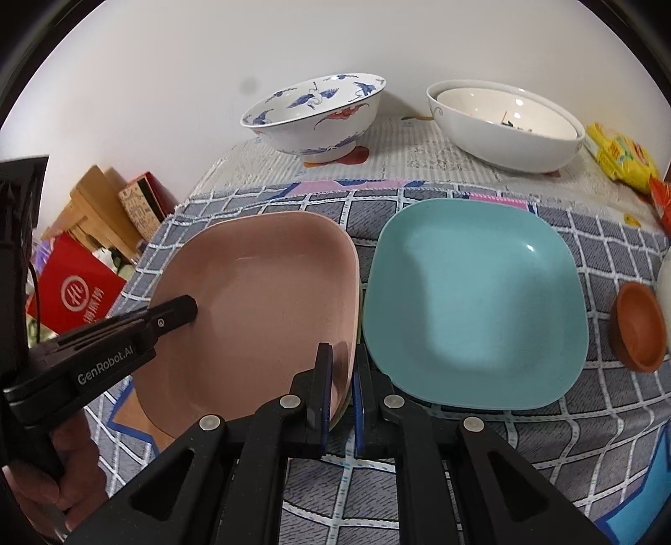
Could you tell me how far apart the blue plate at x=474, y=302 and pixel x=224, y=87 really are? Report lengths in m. 0.485 m
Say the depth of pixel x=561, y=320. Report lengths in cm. 12.0 cm
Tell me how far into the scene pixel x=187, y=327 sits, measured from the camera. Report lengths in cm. 15.9 cm
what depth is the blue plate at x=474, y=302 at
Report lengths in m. 0.155 m
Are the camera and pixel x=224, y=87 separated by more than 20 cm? yes
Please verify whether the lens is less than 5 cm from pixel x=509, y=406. no
